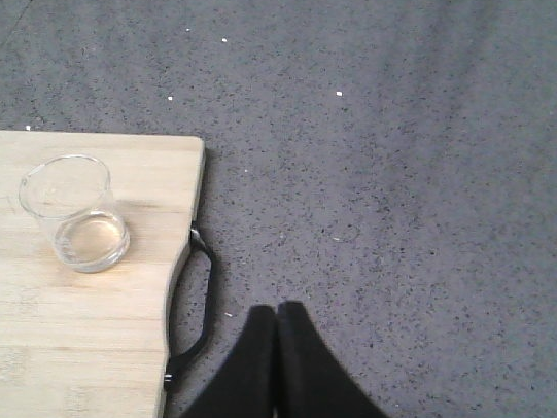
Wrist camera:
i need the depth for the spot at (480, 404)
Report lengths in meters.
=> 0.29m, roughly.
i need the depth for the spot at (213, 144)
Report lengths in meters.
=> 0.42m, roughly.
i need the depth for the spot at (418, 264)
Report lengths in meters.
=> 0.35m, roughly.
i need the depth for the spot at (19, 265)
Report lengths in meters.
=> 0.32m, roughly.
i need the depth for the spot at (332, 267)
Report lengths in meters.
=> 0.35m, roughly.
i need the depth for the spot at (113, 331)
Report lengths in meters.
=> 0.30m, roughly.
